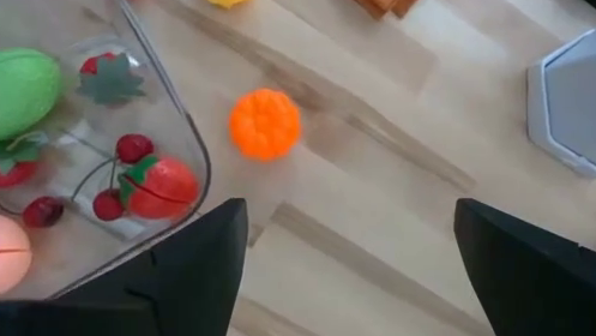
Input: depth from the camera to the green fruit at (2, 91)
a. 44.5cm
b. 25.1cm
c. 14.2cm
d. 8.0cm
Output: b.
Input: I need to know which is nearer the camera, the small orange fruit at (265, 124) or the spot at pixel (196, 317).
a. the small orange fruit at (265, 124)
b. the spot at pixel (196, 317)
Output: b.
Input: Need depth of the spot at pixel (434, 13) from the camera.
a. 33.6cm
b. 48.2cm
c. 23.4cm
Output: a.
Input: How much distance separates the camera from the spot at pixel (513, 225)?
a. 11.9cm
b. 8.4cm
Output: b.
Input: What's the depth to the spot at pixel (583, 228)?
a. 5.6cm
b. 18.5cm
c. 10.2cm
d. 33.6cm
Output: d.
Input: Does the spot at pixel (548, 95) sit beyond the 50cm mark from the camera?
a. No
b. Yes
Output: a.
